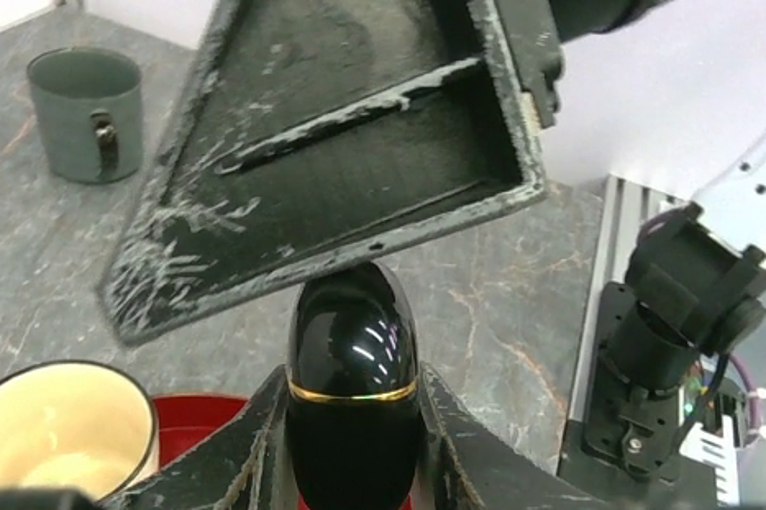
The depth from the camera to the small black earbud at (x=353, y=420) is 11.3 cm.
